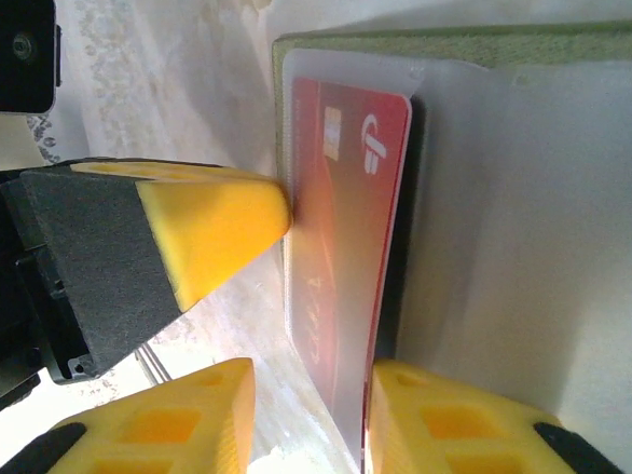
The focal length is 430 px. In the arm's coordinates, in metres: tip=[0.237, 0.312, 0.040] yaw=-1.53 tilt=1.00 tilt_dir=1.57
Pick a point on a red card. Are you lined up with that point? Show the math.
Red card: at (345, 226)
Spot straight below the gripper: (360, 356)
Error right in the image ≈ -0.010 m
Error up in the image ≈ 0.030 m
Image right, in the arm's axes = (cos(yaw), sin(yaw)) = (cos(-1.53), sin(-1.53)) = (0.041, -0.999)
Image up, in the arm's axes = (-sin(yaw), cos(yaw)) = (0.999, 0.041)
Move = error right × image right + error up × image up = -0.010 × (0.041, -0.999) + 0.030 × (0.999, 0.041) = (0.030, 0.011) m
New position = tip + move = (0.237, 0.312) + (0.030, 0.011) = (0.267, 0.323) m
Distance to move = √(0.030² + 0.011²) = 0.032 m
Lined up (within 0.02 m)? 0.032 ≥ 0.02, so no
